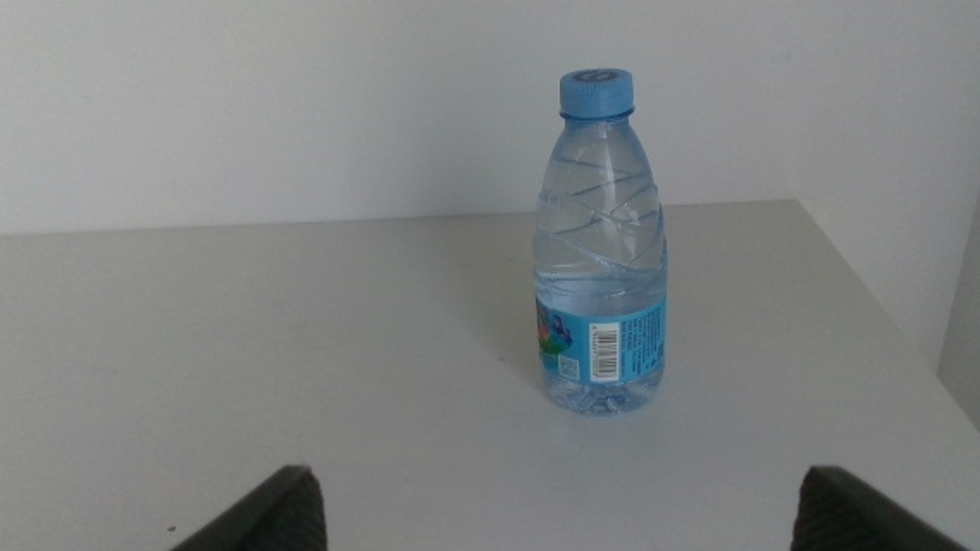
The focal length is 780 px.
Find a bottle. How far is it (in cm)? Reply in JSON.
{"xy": [598, 243], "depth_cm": 35.3}
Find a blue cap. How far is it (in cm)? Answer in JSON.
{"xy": [595, 88], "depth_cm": 32.1}
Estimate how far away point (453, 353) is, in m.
0.466
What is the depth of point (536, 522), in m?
0.339
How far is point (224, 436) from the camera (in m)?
0.406
